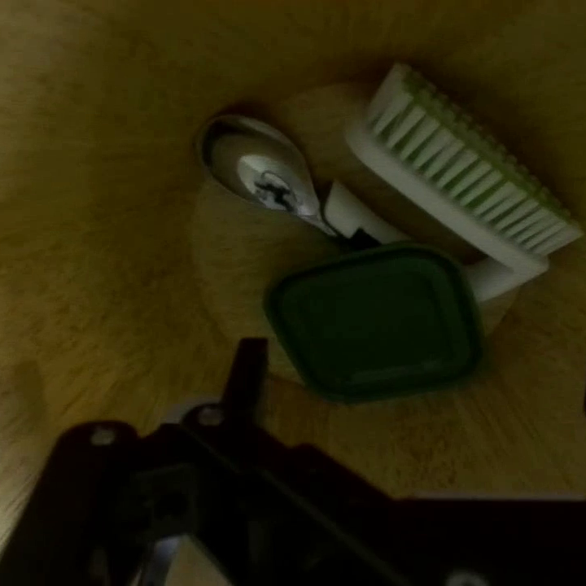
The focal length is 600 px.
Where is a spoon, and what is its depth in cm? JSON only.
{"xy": [265, 166], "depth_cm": 23.6}
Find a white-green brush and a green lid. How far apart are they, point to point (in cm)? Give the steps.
White-green brush: pixel (461, 174), depth ~ 22.5 cm
Green lid: pixel (378, 325), depth ~ 27.4 cm
Offset across the image ~ 6.5 cm
Depth offset = 27.4 - 22.5 = 4.9 cm
Distance = sqrt(offset across the image**2 + depth offset**2) = sqrt(6.5**2 + 4.9**2) = 8.1 cm
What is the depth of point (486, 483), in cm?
27.7
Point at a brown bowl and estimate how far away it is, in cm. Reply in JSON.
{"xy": [18, 245], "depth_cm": 17.6}
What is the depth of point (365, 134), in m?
0.22
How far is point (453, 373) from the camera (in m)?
0.28
